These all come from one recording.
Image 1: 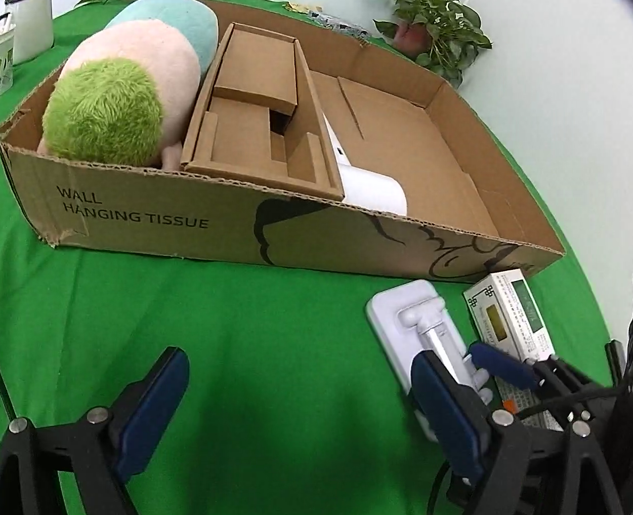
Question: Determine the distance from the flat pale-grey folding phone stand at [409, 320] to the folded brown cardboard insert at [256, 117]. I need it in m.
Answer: ~0.183 m

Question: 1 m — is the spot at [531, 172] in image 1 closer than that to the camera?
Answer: yes

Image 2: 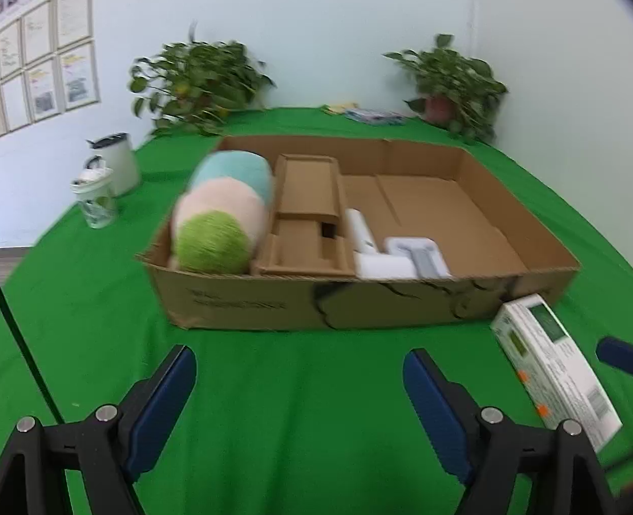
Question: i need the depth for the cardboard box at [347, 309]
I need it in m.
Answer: ~0.260 m

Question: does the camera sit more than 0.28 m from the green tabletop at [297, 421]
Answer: no

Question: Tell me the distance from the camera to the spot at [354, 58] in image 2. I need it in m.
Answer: ~1.043 m

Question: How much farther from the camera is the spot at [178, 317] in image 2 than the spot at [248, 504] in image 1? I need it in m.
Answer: 0.145 m

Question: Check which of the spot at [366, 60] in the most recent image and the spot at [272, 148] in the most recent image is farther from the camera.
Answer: the spot at [366, 60] in the most recent image

